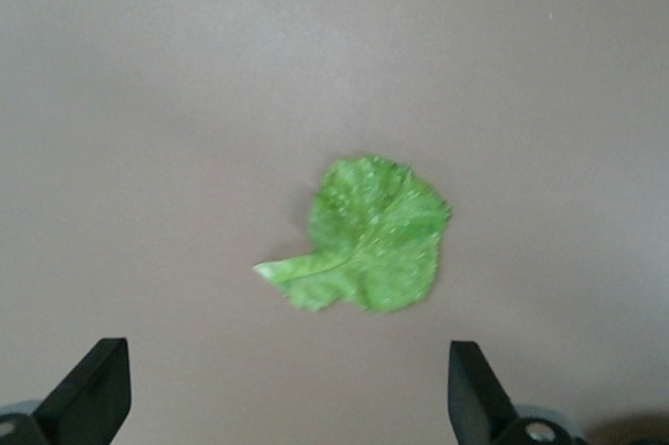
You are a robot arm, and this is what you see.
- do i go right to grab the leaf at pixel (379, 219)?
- yes
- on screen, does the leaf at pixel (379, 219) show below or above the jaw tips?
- above
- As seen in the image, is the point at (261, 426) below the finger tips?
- yes
